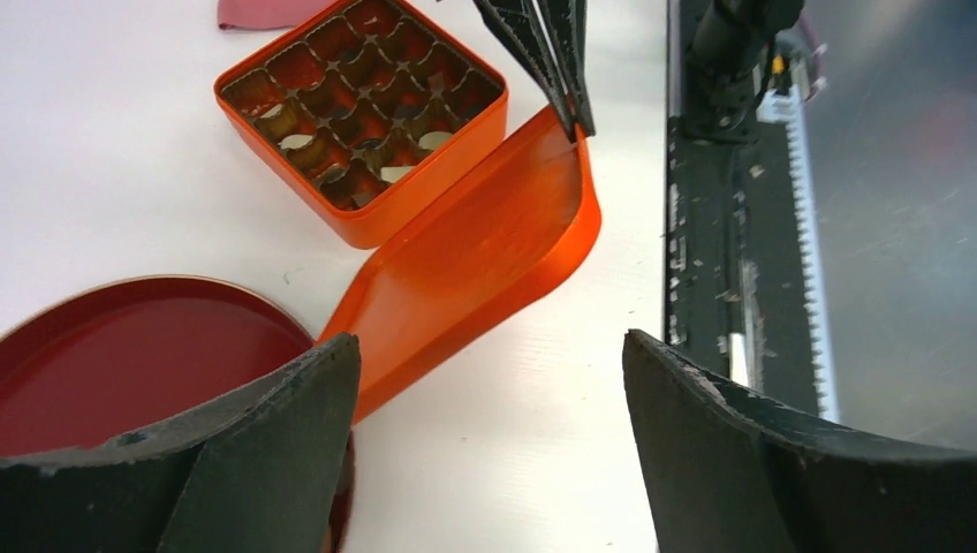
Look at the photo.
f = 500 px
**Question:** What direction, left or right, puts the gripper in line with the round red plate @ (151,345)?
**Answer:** Left

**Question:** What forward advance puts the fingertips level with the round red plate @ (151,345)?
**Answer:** Approx. 4.8 inches

